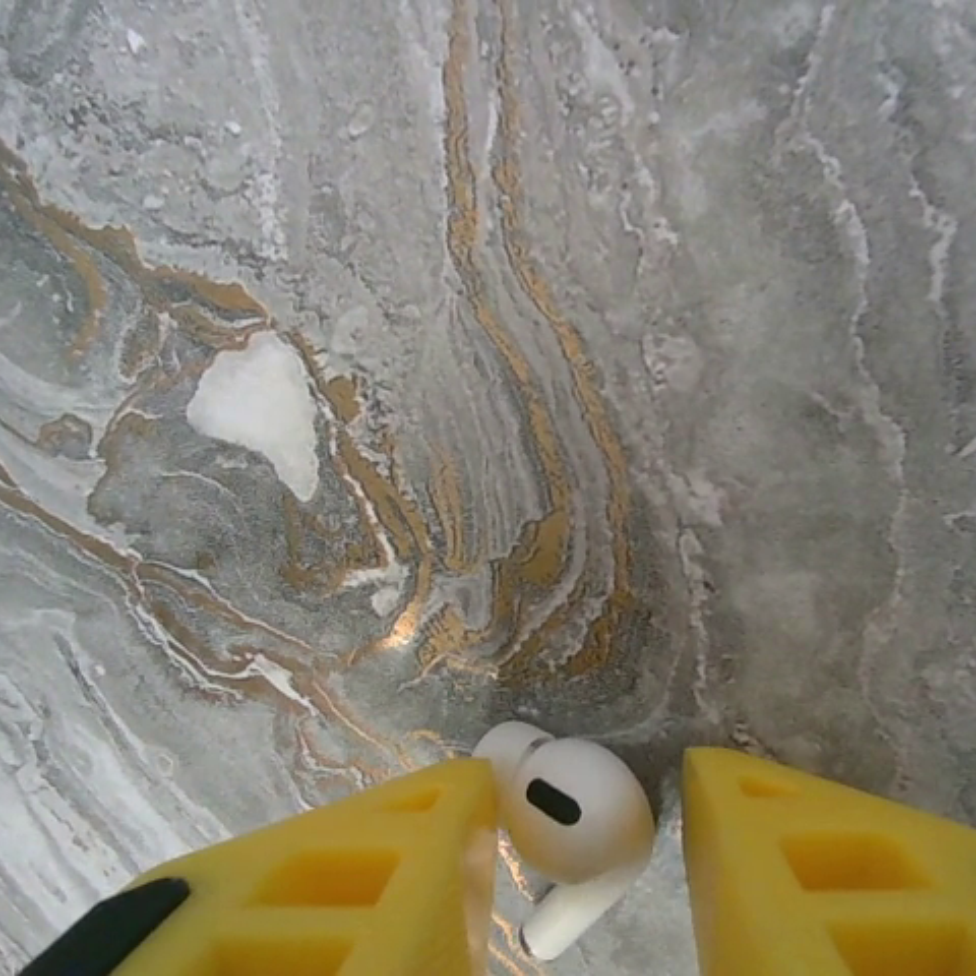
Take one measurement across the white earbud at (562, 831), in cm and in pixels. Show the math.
Actual size ~ 1.6 cm
Opposite edges: (514, 844), (650, 809)
Apparent size = sqrt((650 - 514)**2 + (844 - 809)**2) = 140 px
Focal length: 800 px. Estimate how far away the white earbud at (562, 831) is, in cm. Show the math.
Depth = focal length * actual size / apparent size = 800 * 1.6 / 140 = 9.1 cm
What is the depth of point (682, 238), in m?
0.083
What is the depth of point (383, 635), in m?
0.103
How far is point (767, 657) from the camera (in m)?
0.089
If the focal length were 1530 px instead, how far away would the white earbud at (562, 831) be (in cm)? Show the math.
Depth = focal length * actual size / apparent size = 1530 * 1.6 / 140 = 17.5 cm
